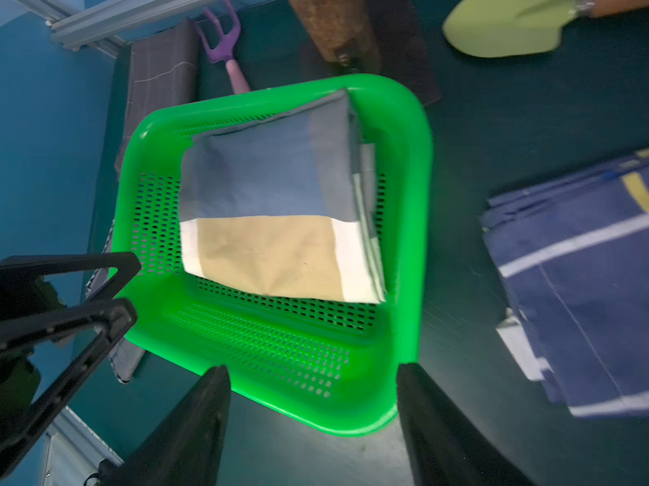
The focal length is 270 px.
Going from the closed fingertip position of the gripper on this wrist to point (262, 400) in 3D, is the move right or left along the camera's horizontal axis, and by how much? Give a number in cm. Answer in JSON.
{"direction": "left", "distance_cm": 4.7}

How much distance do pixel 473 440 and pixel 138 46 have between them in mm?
667

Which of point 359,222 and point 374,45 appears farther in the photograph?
point 374,45

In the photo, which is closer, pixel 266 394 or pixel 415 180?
pixel 415 180

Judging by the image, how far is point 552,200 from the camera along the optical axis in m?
0.245

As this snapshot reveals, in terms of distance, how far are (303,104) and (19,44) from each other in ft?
1.840

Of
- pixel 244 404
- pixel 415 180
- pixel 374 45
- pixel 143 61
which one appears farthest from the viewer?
pixel 143 61

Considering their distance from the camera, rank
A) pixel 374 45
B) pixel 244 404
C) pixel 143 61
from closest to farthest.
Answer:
pixel 374 45 → pixel 244 404 → pixel 143 61

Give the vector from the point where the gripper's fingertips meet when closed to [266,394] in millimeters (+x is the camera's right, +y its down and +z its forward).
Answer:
(-44, 73, 138)

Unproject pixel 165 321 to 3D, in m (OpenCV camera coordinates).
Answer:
(-0.209, 0.095, 0.343)

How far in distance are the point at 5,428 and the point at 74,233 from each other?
0.560 metres

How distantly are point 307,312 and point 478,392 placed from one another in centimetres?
18.1

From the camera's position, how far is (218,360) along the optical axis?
26.7cm

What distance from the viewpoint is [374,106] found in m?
0.229

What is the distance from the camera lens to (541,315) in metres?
0.245

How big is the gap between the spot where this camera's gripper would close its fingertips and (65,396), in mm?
115

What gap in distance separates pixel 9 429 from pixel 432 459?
0.540 ft

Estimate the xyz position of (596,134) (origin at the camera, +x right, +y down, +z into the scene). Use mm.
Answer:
(224, -85, 242)

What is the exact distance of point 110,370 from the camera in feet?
1.571

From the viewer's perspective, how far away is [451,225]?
0.917ft

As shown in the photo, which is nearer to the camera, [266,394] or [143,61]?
[266,394]

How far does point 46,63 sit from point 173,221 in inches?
15.71

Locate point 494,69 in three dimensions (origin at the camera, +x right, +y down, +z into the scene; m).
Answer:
(0.162, -0.156, 0.271)

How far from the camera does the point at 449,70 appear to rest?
286mm

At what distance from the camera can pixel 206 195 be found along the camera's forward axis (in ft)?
0.987

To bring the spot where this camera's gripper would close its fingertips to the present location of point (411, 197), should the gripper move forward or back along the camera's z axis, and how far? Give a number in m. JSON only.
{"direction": "forward", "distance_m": 0.108}

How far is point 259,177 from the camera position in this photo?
0.275 metres
